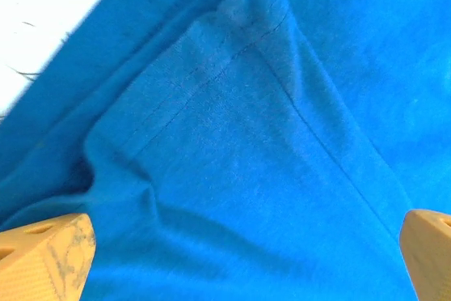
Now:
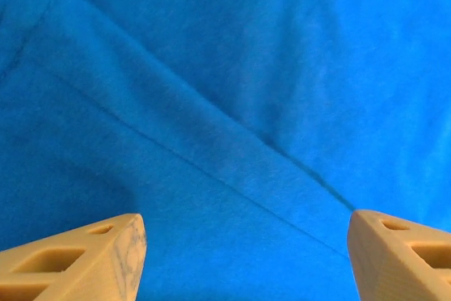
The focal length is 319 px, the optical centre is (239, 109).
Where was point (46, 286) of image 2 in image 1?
on the gripper
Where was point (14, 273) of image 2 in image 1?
on the gripper
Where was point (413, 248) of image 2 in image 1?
on the gripper
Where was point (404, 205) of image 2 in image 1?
hidden
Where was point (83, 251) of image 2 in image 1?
on the gripper
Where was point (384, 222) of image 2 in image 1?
on the gripper
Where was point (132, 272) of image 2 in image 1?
on the gripper
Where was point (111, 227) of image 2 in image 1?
on the gripper
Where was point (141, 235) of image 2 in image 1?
on the gripper
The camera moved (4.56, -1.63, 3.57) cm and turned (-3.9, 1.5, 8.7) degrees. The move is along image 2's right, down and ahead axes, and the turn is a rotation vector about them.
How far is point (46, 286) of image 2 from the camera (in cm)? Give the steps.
In image 1: it moves with the camera, so can't triangulate
Estimated depth ≈ 5.8 cm
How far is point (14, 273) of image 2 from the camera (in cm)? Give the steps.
In image 1: it moves with the camera, so can't triangulate
Estimated depth ≈ 6.1 cm
